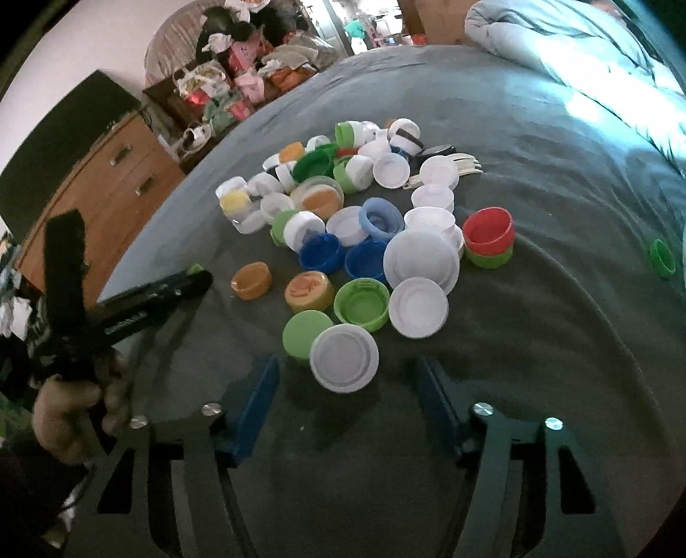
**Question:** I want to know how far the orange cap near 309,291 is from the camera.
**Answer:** About 6.2 in from the camera.

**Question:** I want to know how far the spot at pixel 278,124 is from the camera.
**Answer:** About 16.9 in from the camera.

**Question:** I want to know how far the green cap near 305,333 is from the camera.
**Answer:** About 5.4 in from the camera.

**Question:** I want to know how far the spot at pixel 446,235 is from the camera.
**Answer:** About 5.4 in from the camera.

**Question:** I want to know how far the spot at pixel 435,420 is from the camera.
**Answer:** About 3.3 in from the camera.

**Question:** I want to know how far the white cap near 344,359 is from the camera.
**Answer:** About 4.6 in from the camera.

